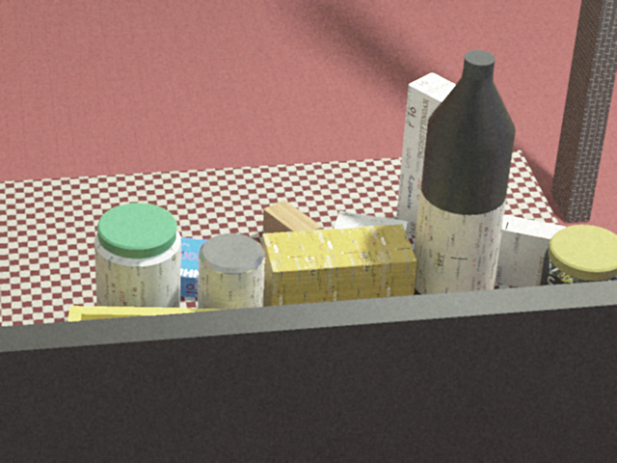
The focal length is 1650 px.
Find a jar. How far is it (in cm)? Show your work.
Position in the image: (138, 258)
Endpoints: (137, 203), (137, 307)
Size in the image = 307 − 203 = 104 px
Physical size ≈ 10.6 cm
Distance from the camera = focal length × physical size ÷ size in the image = 1650 × 10.6 ÷ 104 = 168.2 cm
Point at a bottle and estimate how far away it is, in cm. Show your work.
Position in the image: (464, 184)
Endpoints: (422, 169), (508, 178)
Size in the image = √((508 − 422)² + (178 − 169)²) = 86 px
Physical size ≈ 8.7 cm
Distance from the camera = focal length × physical size ÷ size in the image = 1650 × 8.7 ÷ 86 = 166.9 cm
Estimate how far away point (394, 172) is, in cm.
199.3
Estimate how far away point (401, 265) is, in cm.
168.0
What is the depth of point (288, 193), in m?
1.946
